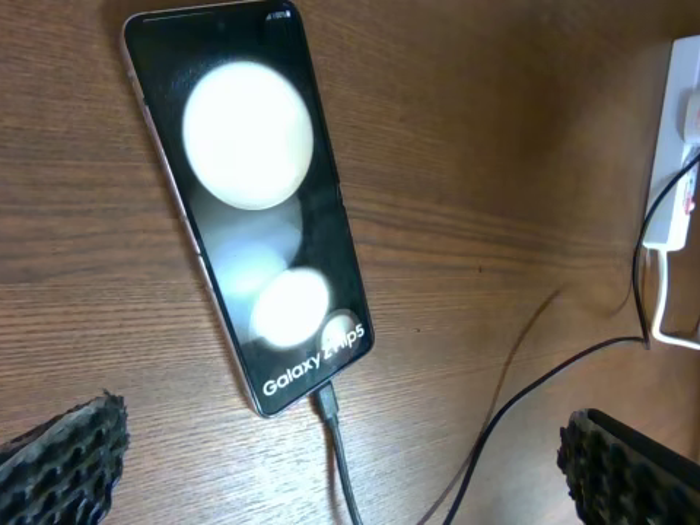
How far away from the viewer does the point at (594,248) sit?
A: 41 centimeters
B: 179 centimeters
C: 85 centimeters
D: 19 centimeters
A
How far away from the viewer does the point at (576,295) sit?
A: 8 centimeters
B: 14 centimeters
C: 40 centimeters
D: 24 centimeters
C
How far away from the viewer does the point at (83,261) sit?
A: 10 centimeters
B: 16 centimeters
B
